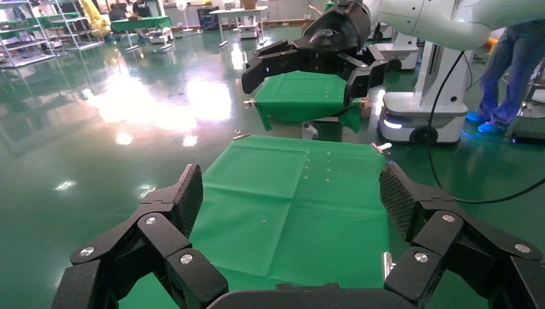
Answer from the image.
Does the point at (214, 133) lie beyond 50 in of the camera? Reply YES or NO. YES
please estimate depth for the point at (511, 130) ~2.279 m
